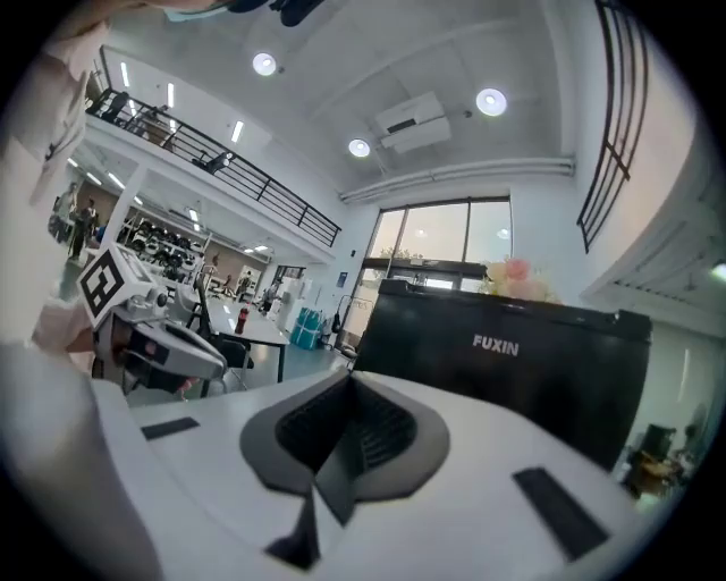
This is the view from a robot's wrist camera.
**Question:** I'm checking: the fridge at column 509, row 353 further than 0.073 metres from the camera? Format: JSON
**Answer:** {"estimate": true}

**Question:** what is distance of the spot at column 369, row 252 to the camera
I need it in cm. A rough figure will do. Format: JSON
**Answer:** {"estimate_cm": 487}

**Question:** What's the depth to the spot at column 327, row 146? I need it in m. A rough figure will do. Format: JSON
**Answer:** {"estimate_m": 4.41}

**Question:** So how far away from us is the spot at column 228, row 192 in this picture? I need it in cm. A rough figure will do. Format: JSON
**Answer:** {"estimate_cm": 275}

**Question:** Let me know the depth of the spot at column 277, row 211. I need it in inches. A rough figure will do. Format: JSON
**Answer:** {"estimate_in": 160}

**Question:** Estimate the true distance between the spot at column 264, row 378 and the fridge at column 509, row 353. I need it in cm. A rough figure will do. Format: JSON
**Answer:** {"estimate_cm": 249}

